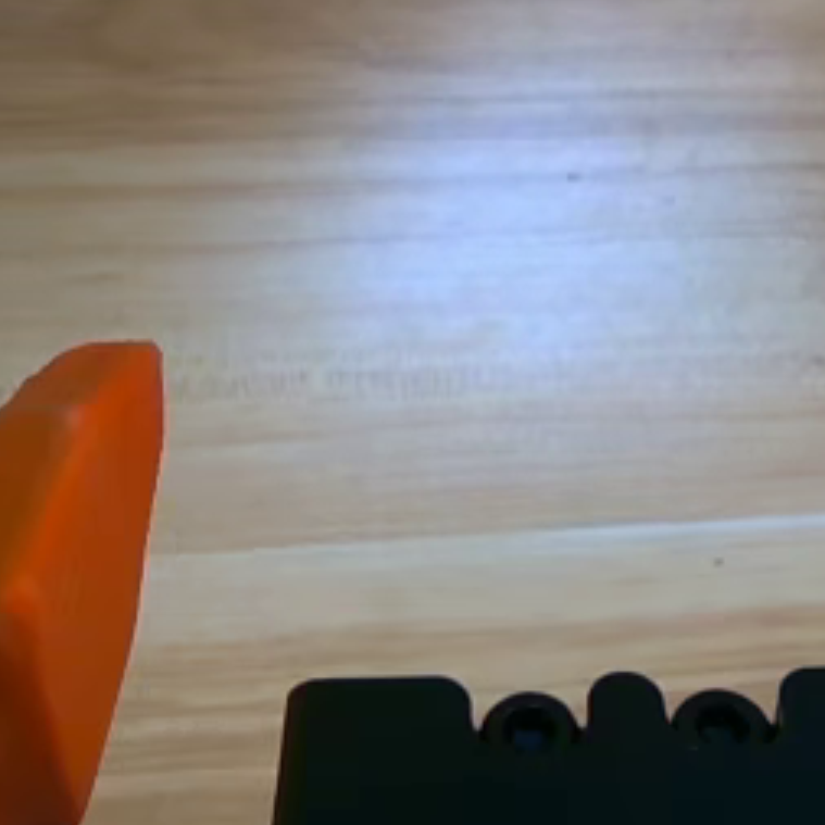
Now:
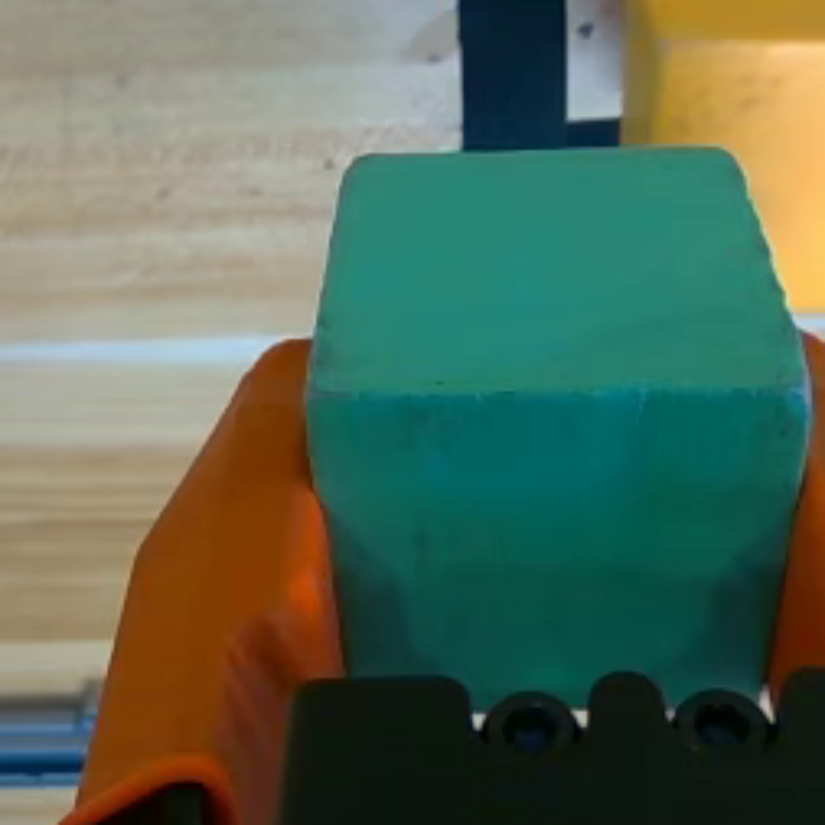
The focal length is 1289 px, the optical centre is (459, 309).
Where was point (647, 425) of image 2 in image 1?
out of view
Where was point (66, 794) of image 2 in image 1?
out of view
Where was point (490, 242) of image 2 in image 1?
out of view
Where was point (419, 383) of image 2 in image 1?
out of view
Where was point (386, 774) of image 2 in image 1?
on the gripper
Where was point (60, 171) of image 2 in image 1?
out of view
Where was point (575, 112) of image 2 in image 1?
out of view
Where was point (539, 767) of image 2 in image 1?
on the gripper
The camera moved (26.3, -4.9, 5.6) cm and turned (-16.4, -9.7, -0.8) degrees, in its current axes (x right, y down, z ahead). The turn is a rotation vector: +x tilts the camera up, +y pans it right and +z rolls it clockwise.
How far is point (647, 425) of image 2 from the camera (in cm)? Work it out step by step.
In image 1: out of view, so can't triangulate
Estimated depth ≈ 10.6 cm
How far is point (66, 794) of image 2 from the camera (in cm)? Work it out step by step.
In image 1: out of view, so can't triangulate
Estimated depth ≈ 35.9 cm
